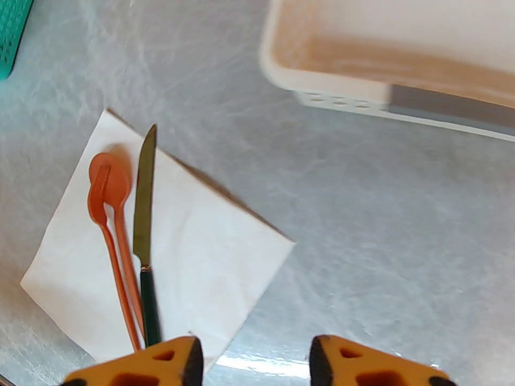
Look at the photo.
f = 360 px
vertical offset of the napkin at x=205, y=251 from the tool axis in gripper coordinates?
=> down by 9.1 cm
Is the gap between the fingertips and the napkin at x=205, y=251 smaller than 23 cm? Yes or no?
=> yes
